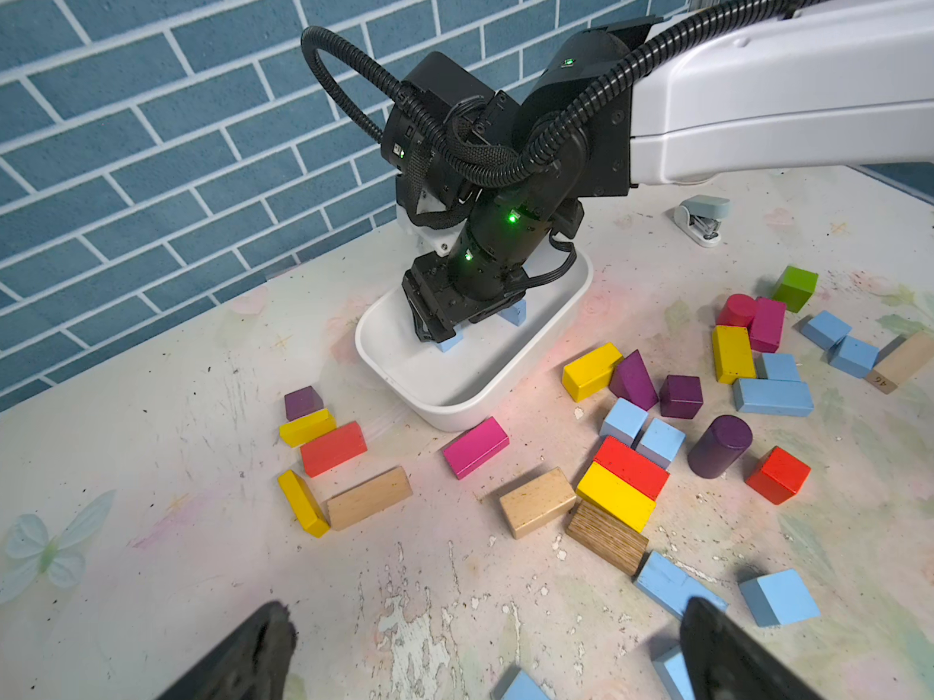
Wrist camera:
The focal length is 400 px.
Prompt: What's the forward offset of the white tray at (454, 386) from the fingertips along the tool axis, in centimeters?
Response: Close to 31.5 cm.

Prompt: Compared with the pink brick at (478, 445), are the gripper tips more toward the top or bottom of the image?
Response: The gripper tips are nearer the bottom of the image than the pink brick at (478, 445).

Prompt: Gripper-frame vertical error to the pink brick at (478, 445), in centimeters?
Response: Move the gripper 13.4 cm down.

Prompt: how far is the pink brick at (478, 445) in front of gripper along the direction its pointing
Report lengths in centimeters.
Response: 24.5 cm from the fingertips.

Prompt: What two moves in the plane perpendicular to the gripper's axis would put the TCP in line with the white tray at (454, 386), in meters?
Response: It's 0.030 m left and 0.113 m down in the gripper's frame.

